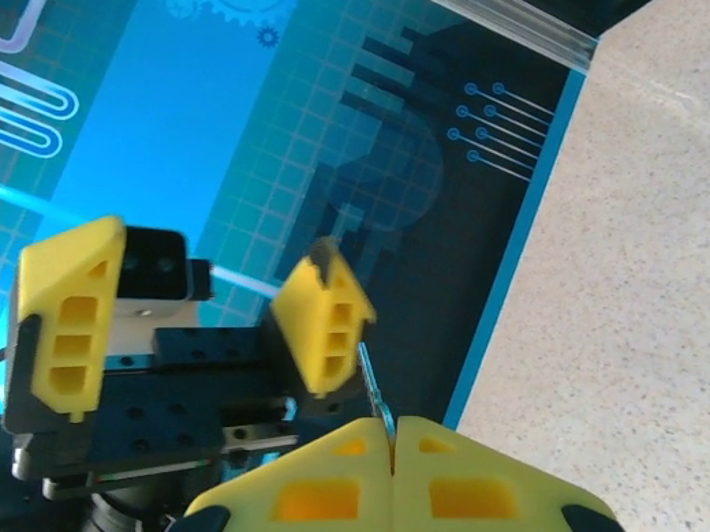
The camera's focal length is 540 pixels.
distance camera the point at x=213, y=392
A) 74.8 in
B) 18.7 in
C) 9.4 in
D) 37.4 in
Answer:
C) 9.4 in
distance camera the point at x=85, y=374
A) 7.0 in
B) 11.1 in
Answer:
A) 7.0 in
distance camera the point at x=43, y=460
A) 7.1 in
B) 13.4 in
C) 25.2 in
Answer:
A) 7.1 in
